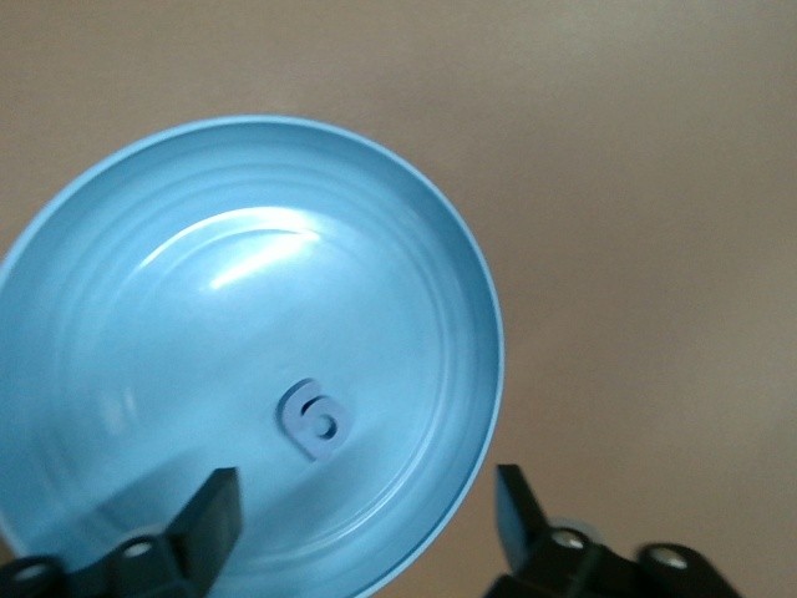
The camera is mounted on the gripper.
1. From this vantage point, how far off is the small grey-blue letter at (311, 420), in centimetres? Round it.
20 cm
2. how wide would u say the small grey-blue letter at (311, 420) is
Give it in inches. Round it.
1 in
